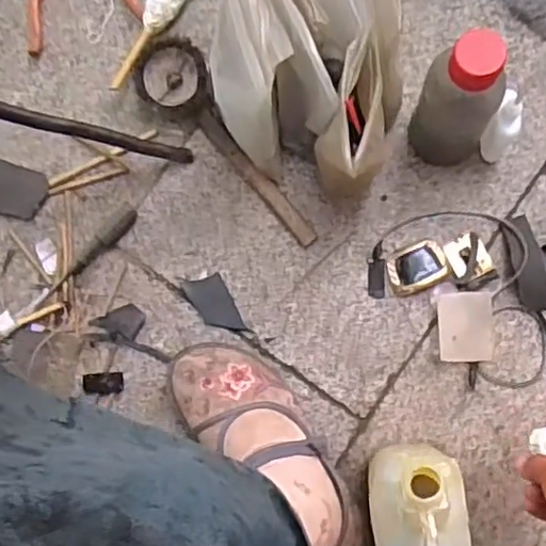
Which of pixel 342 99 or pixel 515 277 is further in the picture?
pixel 515 277

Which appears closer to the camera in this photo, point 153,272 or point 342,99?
point 342,99

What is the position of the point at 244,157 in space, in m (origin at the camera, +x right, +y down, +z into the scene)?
(-0.026, -0.109, 0.648)

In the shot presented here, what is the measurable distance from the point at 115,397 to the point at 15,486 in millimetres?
376

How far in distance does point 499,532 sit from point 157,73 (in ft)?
1.784

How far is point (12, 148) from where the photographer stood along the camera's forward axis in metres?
0.677

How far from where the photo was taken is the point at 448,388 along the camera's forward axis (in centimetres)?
60.8

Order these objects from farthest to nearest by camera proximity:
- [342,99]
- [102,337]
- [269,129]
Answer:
[102,337] > [269,129] > [342,99]

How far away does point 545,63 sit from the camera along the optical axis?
2.151ft

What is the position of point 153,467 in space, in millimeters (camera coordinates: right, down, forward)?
(-63, 103, 340)

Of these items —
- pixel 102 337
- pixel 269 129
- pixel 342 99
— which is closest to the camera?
pixel 342 99

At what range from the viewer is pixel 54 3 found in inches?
27.50

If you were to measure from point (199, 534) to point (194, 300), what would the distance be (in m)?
0.341

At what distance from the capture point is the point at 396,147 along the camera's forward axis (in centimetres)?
65.5

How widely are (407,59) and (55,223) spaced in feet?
1.257

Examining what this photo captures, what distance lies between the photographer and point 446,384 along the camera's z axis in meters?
0.609

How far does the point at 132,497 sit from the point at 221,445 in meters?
0.269

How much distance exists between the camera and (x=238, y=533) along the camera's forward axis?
34.3cm

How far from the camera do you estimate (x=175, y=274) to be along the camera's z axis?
25.61 inches

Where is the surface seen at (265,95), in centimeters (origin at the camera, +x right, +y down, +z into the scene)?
(-0.6, -14.1, 55.0)

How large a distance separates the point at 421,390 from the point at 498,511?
134mm

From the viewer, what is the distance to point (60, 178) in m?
0.677

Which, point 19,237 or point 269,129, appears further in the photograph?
point 19,237
